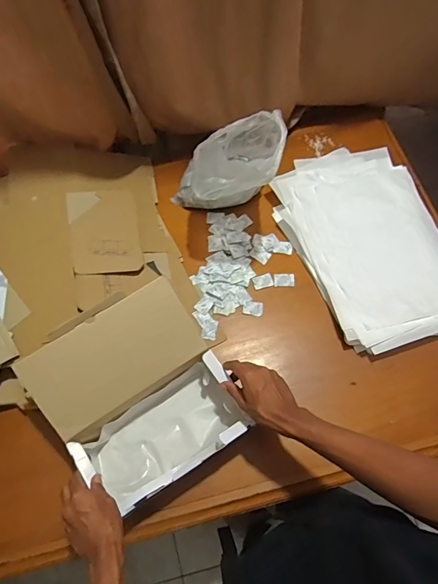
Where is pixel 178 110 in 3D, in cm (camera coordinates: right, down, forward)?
(-8.2, -35.5, 83.5)

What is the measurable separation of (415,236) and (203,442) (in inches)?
23.51

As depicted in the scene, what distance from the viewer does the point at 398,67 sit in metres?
0.867

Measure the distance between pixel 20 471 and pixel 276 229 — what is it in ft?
2.284

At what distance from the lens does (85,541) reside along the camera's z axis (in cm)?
48.3

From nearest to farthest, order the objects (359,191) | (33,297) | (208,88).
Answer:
(33,297)
(208,88)
(359,191)

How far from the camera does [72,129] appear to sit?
82.6 cm

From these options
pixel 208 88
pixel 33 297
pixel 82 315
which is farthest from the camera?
pixel 208 88

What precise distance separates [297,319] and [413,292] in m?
0.224

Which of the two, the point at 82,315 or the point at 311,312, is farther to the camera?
the point at 311,312

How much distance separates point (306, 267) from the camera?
32.96 inches

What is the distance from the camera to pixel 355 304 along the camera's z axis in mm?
775

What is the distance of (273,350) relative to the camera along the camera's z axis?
774 millimetres

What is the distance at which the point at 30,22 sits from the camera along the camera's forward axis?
2.111ft

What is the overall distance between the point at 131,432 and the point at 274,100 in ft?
2.306

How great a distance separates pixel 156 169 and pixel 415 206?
572 millimetres

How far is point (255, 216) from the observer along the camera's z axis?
2.942 feet

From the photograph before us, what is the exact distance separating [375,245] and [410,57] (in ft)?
1.192

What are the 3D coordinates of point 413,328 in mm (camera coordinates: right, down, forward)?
(359, 71, 748)

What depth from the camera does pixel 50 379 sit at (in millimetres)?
605

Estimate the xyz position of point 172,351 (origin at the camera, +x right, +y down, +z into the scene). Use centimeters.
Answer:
(-7.8, 10.3, 66.5)

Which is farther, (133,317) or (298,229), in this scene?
(298,229)

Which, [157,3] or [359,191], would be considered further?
[359,191]
